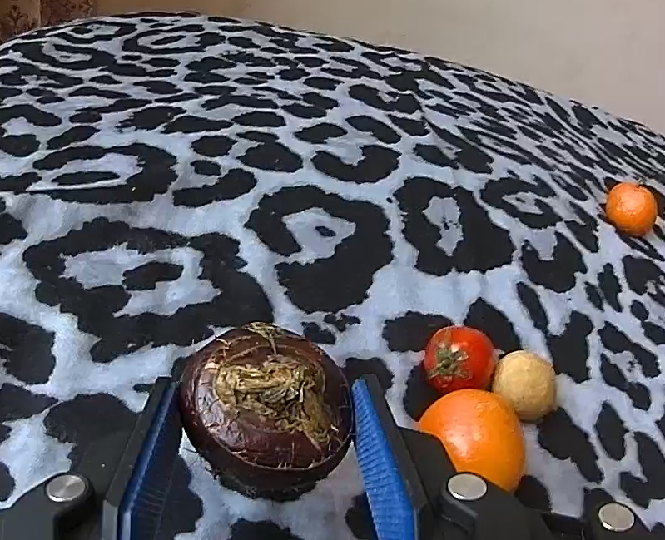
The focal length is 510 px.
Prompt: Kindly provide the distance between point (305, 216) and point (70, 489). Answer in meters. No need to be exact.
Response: 0.19 meters

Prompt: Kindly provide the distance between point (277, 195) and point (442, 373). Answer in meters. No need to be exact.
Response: 0.12 meters

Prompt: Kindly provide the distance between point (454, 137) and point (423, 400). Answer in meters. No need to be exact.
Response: 0.23 meters

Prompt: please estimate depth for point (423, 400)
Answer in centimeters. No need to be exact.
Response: 18 centimeters

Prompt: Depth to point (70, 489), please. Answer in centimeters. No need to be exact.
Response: 7 centimeters

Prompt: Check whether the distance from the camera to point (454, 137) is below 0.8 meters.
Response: Yes

